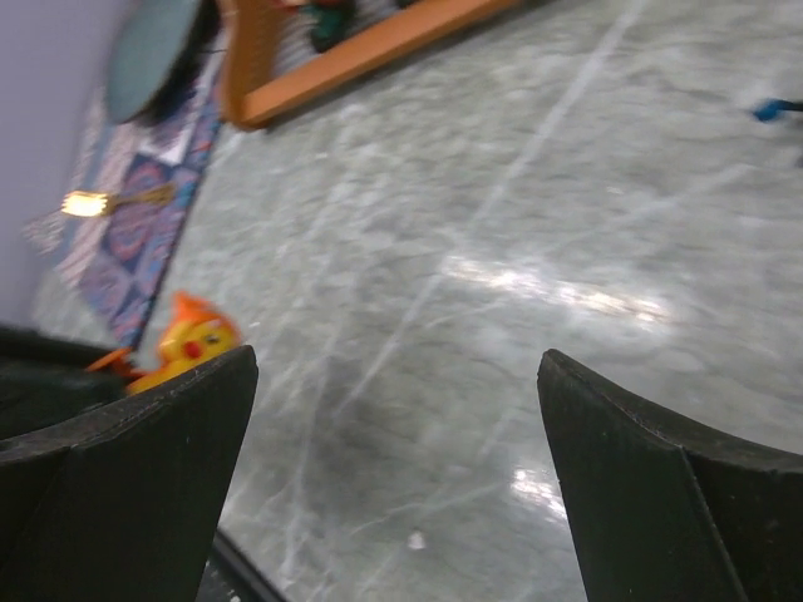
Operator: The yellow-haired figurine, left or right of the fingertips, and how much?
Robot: It's 92 mm to the left.
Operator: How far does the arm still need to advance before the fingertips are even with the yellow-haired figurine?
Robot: 50 mm from the fingertips.
